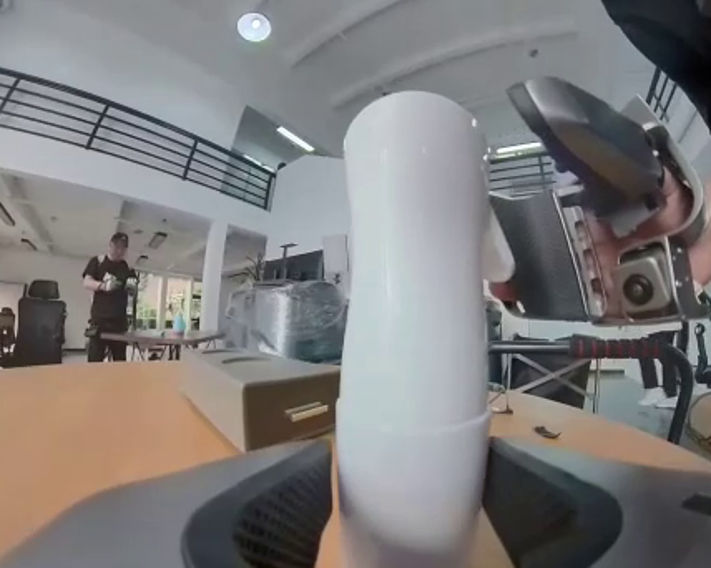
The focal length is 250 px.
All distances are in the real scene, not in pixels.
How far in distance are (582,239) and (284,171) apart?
596.9cm

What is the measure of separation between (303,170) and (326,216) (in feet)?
4.637

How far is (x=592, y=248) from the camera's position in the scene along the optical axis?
0.437ft

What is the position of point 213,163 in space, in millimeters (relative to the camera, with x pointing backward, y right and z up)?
(-4579, -2814, 2364)

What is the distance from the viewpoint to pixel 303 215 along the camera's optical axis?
469.3 cm

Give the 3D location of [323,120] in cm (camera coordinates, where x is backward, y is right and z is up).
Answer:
(-650.8, -101.5, 451.9)

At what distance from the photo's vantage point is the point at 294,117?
19.393 ft

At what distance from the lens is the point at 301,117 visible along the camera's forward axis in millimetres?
6052

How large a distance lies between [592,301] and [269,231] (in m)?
5.683

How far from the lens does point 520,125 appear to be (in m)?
5.920

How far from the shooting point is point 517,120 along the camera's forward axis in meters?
5.799

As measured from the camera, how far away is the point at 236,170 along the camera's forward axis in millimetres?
4985

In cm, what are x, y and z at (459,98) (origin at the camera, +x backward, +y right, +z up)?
(-576.1, 258.8, 519.2)

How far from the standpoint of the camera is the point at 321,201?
14.503ft

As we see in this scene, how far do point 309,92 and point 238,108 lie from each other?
2.045 meters

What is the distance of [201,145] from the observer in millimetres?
4350
